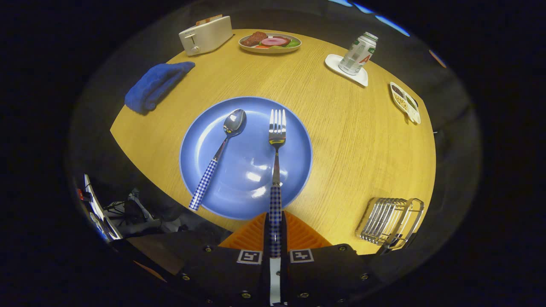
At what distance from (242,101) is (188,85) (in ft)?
0.626

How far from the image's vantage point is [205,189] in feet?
0.580

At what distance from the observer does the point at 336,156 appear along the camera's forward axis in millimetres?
237

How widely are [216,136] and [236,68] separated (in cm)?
21.9

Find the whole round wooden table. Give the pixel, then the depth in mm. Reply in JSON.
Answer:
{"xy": [341, 140], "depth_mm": 243}

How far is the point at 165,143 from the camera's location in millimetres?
212

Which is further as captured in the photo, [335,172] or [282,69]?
[282,69]

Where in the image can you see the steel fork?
(276, 170)

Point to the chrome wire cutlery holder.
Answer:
(390,223)

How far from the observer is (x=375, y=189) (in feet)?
0.749

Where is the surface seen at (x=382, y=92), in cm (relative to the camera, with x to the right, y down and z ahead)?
(32.4, -23.3, 28.5)

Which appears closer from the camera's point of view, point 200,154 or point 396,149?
point 200,154

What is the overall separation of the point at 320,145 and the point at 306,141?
0.046m

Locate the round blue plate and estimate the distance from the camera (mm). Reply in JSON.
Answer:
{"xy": [205, 145], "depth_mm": 204}

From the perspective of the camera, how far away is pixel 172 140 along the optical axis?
0.214 m

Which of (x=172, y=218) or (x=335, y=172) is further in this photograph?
(x=172, y=218)

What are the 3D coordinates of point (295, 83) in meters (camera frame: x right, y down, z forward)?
(0.042, -0.191, 0.263)

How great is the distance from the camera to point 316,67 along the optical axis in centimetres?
28.3

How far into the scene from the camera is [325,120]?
0.815 feet

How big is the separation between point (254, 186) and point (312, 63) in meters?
0.382

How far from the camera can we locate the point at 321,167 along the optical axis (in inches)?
9.11
